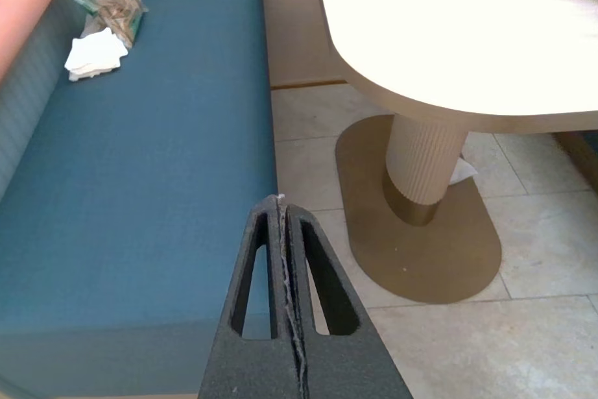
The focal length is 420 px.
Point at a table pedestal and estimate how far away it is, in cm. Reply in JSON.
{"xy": [425, 244], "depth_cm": 115.4}
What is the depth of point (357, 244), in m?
1.178
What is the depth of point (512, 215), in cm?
118.7
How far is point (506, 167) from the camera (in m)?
1.296
